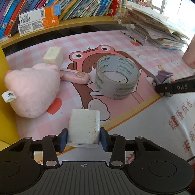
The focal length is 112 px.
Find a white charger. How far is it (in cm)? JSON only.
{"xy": [84, 127], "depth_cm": 14.0}
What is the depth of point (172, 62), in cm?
30.3
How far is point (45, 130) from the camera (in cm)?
17.1
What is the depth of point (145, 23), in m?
0.330
